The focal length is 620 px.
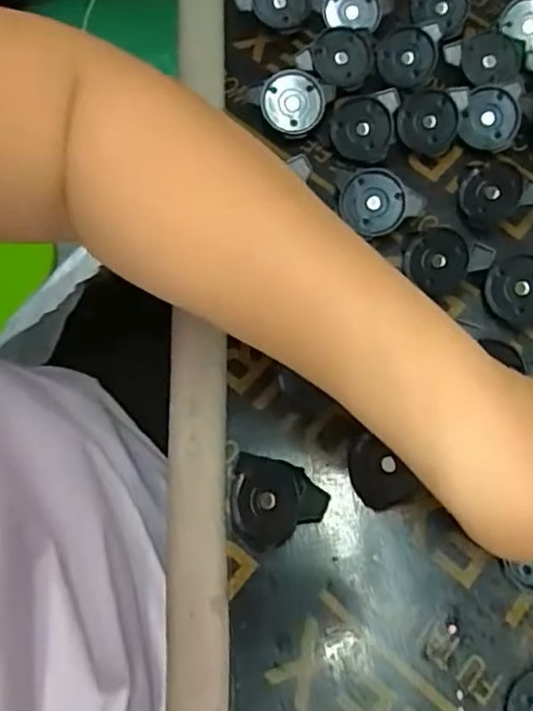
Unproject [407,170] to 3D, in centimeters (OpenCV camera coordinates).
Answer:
(10.0, -13.1, 41.6)

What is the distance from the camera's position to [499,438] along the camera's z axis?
0.227 m

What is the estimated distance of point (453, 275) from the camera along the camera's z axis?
1.222ft

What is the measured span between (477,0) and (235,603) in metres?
0.452

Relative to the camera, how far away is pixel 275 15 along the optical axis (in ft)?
1.477

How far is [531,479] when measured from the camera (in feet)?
0.746

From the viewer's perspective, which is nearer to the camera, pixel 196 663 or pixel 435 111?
pixel 196 663

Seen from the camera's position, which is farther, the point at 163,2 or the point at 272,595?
the point at 163,2

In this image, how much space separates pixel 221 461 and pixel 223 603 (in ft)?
0.235

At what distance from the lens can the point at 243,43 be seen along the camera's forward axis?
462 millimetres

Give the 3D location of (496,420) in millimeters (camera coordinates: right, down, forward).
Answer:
(89, 24, 229)

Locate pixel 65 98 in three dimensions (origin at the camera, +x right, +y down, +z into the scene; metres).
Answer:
(-0.078, -0.102, 0.247)

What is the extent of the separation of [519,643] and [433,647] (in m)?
0.045

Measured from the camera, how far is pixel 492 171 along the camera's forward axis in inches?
15.12

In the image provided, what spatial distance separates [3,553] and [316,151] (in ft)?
1.018

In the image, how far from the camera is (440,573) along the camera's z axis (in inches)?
13.27

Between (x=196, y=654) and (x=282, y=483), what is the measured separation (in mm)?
91

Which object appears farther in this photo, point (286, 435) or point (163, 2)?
point (163, 2)

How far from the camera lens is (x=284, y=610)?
0.339m

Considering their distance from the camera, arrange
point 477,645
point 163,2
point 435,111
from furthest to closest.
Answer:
point 163,2 > point 435,111 > point 477,645

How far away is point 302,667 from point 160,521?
4.83 inches

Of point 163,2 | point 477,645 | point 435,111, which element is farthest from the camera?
point 163,2

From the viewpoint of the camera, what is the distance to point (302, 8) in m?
0.444
